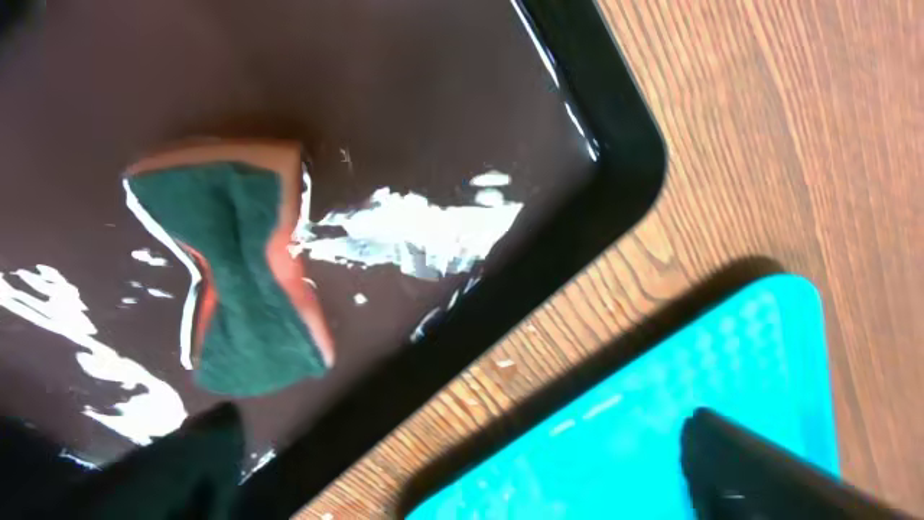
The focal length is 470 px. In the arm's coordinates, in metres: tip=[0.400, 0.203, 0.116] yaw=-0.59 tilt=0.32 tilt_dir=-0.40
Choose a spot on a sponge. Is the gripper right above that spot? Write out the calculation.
Sponge: pixel (212, 201)
Spot straight below the gripper: (375, 238)
Offset right in the picture ~ -0.054 m
Offset up in the picture ~ 0.028 m
Picture right, in the arm's axes = (cos(yaw), sin(yaw)) = (cos(-0.59), sin(-0.59)) = (0.831, -0.556)
Picture up, in the arm's axes = (-sin(yaw), cos(yaw)) = (0.556, 0.831)
Move = offset right * picture right + offset up * picture up = -0.054 * (0.831, -0.556) + 0.028 * (0.556, 0.831) = (-0.029, 0.053) m
Target = tip + move = (0.400, 0.203) + (-0.029, 0.053) = (0.371, 0.256) m
Length of the move = sqrt((-0.029)**2 + 0.053**2) = 0.060 m
Lined up (within 0.02 m)? 0.060 >= 0.02, so no
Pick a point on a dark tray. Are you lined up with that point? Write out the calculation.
Dark tray: pixel (598, 215)
Spot straight below the gripper: (375, 238)
Offset right in the picture ~ 0.094 m
Offset up in the picture ~ 0.009 m
Picture right, in the arm's axes = (cos(yaw), sin(yaw)) = (cos(-0.59), sin(-0.59)) = (0.831, -0.556)
Picture up, in the arm's axes = (-sin(yaw), cos(yaw)) = (0.556, 0.831)
Move = offset right * picture right + offset up * picture up = 0.094 * (0.831, -0.556) + 0.009 * (0.556, 0.831) = (0.083, -0.045) m
Target = tip + move = (0.400, 0.203) + (0.083, -0.045) = (0.483, 0.158) m
Length of the move = sqrt(0.083**2 + (-0.045)**2) = 0.094 m
Lined up (within 0.02 m)? 0.094 >= 0.02, so no
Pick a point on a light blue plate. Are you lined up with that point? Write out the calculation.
Light blue plate: pixel (592, 464)
Spot straight below the gripper: (375, 238)
Offset right in the picture ~ 0.130 m
Offset up in the picture ~ -0.169 m
Picture right, in the arm's axes = (cos(yaw), sin(yaw)) = (cos(-0.59), sin(-0.59)) = (0.831, -0.556)
Picture up, in the arm's axes = (-sin(yaw), cos(yaw)) = (0.556, 0.831)
Move = offset right * picture right + offset up * picture up = 0.130 * (0.831, -0.556) + (-0.169) * (0.556, 0.831) = (0.014, -0.213) m
Target = tip + move = (0.400, 0.203) + (0.014, -0.213) = (0.414, -0.010) m
Length of the move = sqrt(0.014**2 + (-0.213)**2) = 0.213 m
Lined up (within 0.02 m)? 0.213 >= 0.02, so no
